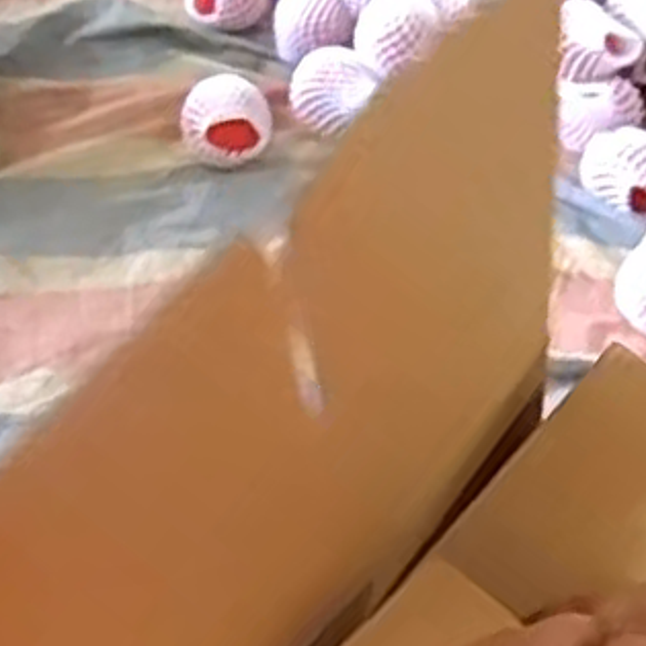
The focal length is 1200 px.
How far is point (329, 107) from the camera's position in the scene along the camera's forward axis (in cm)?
113.3

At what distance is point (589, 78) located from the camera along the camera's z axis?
3.578 feet

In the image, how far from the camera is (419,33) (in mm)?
1136

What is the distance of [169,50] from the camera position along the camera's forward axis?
1.22 meters

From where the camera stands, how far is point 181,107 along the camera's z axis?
1.14m

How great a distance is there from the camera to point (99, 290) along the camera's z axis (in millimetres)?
1039

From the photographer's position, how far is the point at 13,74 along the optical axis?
118.0 centimetres

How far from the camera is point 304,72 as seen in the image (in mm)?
1136

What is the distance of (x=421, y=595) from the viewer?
406mm

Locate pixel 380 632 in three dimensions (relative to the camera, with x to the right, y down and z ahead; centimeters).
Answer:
(2.0, 10.6, 40.4)
